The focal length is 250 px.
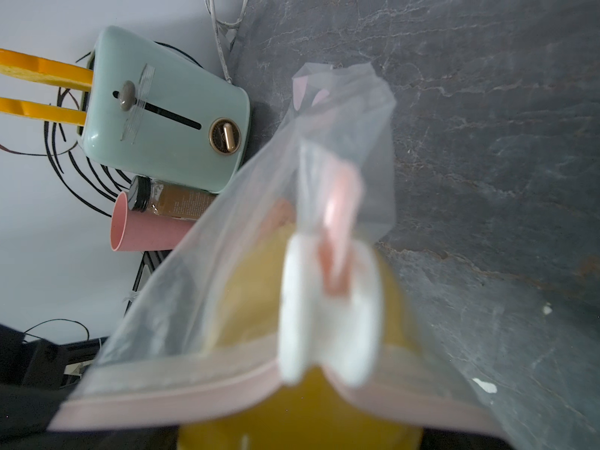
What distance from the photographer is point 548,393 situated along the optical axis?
131mm

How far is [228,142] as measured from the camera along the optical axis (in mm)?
288

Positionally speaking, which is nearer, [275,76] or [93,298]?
[275,76]

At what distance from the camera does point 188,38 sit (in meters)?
0.416

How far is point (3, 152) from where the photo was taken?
1.187ft

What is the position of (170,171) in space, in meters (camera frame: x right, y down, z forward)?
(-0.148, -0.057, 0.288)

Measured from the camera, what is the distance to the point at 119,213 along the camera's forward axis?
1.181 feet

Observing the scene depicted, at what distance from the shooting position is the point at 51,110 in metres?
0.258

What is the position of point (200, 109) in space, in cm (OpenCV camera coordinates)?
(-10.7, -11.5, 27.0)

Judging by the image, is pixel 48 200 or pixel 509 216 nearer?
pixel 509 216

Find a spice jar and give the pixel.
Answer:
(170, 201)

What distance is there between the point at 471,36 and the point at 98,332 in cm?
80.9

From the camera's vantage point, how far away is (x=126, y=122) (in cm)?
23.4

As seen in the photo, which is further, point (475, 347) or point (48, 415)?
point (475, 347)

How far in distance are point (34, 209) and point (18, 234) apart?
1.95 inches

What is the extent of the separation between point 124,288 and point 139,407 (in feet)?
2.048

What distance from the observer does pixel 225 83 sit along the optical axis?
300mm

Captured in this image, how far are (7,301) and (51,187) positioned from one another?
227 millimetres
